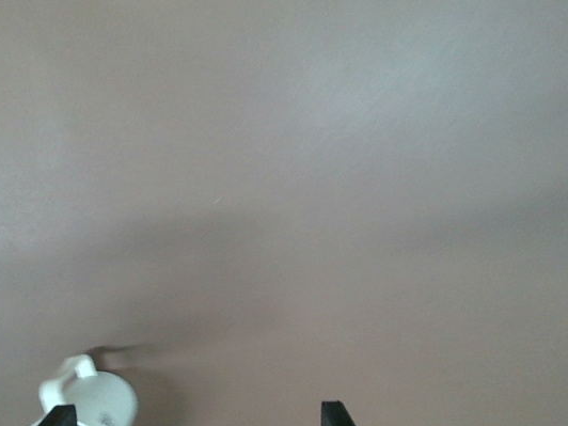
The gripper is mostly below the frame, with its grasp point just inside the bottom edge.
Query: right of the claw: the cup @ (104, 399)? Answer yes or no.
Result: No
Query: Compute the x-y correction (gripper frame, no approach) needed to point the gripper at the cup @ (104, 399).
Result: 11.1 cm left, 10.9 cm down
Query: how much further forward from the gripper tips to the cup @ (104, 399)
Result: 23.4 cm
